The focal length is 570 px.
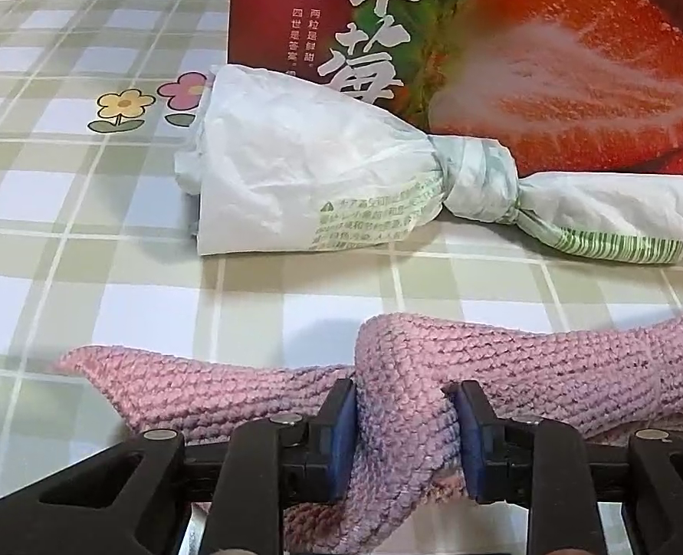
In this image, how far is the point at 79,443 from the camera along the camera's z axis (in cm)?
15.4

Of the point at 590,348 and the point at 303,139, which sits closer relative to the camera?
the point at 590,348

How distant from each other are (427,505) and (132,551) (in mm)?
110

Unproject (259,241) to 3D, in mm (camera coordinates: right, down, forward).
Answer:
(-28, -12, 195)

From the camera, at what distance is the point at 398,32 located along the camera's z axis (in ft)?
0.706

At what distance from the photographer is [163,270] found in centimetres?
20.4

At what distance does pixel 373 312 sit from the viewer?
20.4 centimetres

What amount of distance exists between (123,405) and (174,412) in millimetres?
14

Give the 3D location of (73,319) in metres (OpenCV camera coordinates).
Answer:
(-0.093, 0.015, 0.183)

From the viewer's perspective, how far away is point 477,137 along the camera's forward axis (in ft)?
0.764

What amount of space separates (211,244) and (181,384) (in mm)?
65

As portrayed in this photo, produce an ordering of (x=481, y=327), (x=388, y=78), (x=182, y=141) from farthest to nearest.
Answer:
(x=182, y=141) > (x=388, y=78) > (x=481, y=327)

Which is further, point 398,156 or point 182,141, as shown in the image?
point 182,141

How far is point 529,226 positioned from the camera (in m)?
0.233

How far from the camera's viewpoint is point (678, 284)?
9.28 inches

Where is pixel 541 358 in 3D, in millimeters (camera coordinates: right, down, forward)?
(58, 24, 161)

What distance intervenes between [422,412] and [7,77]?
0.980 ft

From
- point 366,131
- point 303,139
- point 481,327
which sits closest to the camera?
point 481,327

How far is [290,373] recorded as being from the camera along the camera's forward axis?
0.517 ft

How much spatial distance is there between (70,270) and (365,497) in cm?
13.4

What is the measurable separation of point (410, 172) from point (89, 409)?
140mm

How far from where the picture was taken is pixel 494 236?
9.43 inches

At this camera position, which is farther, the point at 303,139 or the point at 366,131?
the point at 366,131
